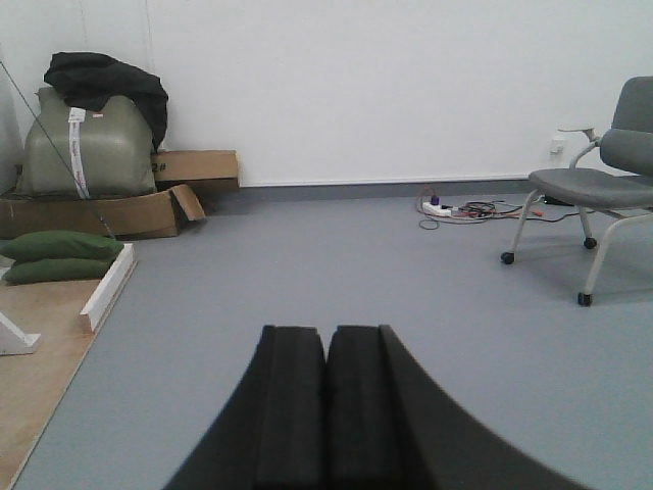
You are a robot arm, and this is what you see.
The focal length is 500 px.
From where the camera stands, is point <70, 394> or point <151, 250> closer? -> point <70, 394>
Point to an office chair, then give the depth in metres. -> <602, 194>, 1.92 m
